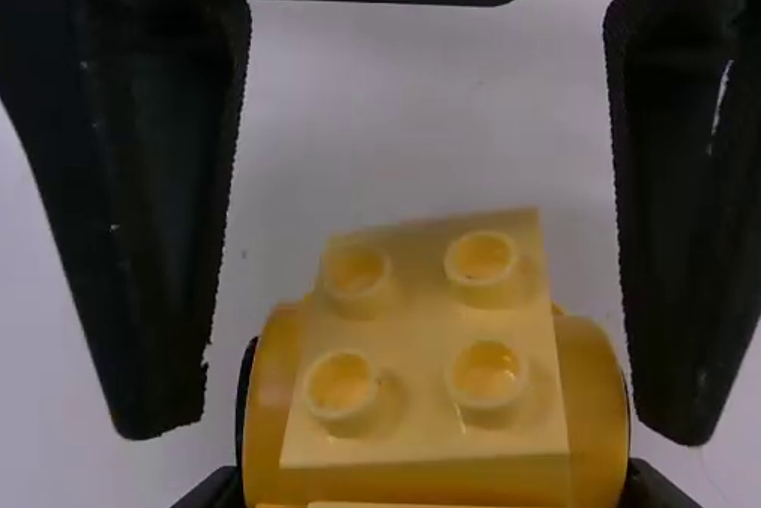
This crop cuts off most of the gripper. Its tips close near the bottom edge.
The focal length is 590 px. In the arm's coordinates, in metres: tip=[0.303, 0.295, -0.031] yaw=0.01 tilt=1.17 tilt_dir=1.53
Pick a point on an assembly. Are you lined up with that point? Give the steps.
Assembly: pixel (431, 365)
Where the gripper would land if lowered straight down: (429, 499)
Gap right in the image ≈ -0.003 m
Gap up in the image ≈ 0.004 m
Image right, in the arm's axes = (cos(yaw), sin(yaw)) = (cos(0.01), sin(0.01)) = (1.000, 0.010)
Image up, in the arm's axes = (-sin(yaw), cos(yaw)) = (-0.010, 1.000)
Move = gap right × image right + gap up × image up = -0.003 × (1.000, 0.010) + 0.004 × (-0.010, 1.000) = (-0.003, 0.004) m
Target = tip + move = (0.303, 0.295) + (-0.003, 0.004) = (0.300, 0.299) m
Length of the move = √((-0.003)² + 0.004²) = 0.005 m
Lined up (within 0.02 m)? 0.005 < 0.02, so yes
